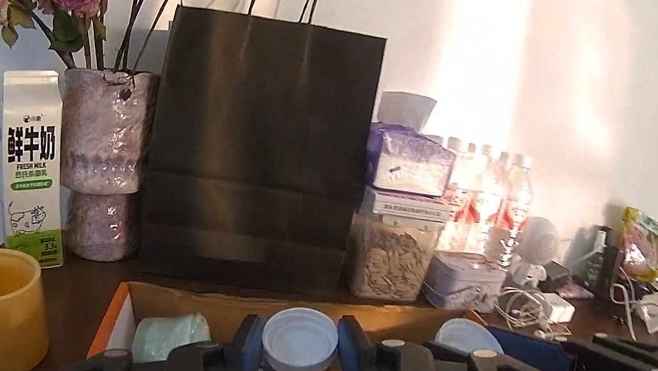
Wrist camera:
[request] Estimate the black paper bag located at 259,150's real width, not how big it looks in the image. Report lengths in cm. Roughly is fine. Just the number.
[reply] 26
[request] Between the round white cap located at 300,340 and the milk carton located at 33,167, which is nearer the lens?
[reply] round white cap
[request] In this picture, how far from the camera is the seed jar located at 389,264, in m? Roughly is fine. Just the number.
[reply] 0.53
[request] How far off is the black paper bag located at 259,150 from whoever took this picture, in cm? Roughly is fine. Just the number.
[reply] 48
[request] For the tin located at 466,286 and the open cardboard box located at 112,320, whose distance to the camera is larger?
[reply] tin
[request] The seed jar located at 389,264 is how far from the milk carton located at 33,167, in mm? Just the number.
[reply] 445
